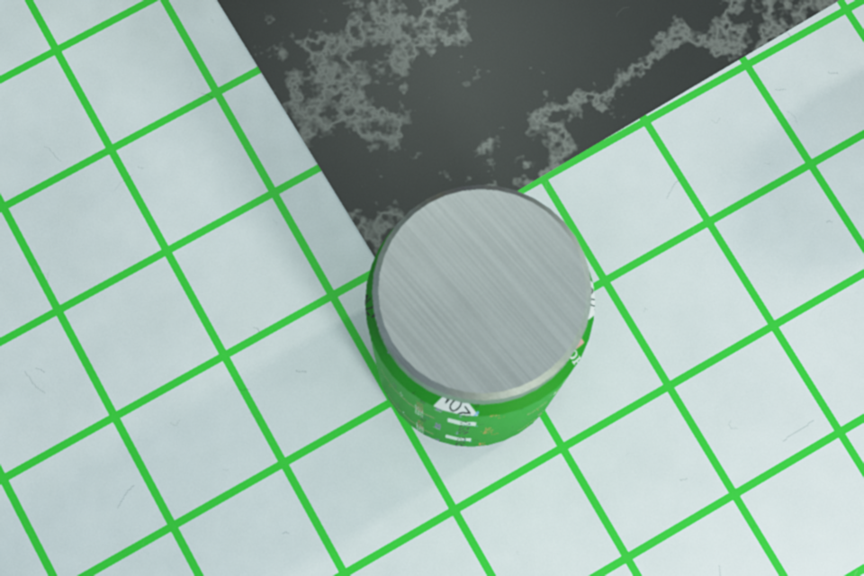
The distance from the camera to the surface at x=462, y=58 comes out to 629 mm.
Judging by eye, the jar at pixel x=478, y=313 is 467 mm from the camera.
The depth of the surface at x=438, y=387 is 464 mm.
